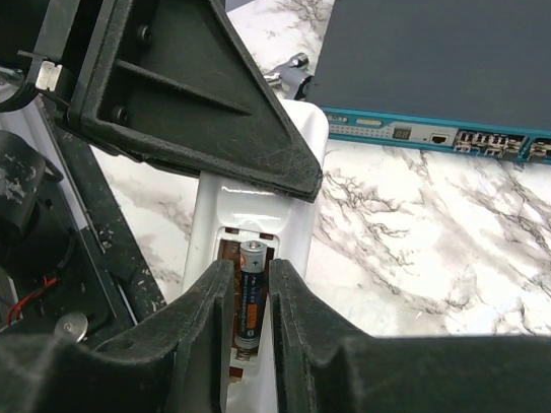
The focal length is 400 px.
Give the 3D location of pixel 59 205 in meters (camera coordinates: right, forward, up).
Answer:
(-0.228, 0.414, 0.001)

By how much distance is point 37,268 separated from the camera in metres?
0.349

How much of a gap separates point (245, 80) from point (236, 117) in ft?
0.045

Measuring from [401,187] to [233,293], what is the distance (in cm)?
28.9

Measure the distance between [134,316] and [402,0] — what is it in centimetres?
46.1

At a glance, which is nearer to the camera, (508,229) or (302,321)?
(302,321)

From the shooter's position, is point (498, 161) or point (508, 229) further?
point (498, 161)

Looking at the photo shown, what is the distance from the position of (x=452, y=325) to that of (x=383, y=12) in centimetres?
35.7

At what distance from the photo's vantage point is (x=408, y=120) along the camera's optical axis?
382 millimetres

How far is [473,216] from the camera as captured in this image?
36.6 cm

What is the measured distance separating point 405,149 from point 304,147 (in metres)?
0.300

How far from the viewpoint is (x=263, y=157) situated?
0.143 metres

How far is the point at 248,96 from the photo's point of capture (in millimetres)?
145

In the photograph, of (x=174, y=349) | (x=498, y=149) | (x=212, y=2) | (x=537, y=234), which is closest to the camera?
(x=174, y=349)

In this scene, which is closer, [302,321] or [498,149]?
[302,321]

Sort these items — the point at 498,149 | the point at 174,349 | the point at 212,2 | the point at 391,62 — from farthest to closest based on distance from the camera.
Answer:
the point at 391,62 > the point at 498,149 > the point at 212,2 > the point at 174,349

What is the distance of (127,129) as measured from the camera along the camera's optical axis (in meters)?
0.132

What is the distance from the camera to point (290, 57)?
511 millimetres

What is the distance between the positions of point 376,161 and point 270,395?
0.986ft

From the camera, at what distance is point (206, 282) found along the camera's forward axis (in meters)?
0.114

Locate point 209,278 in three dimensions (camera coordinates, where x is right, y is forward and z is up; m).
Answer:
(-0.020, 0.118, -0.022)

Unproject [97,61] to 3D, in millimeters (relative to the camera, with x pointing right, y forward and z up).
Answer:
(-58, 130, 47)

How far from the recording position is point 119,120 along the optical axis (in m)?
0.136
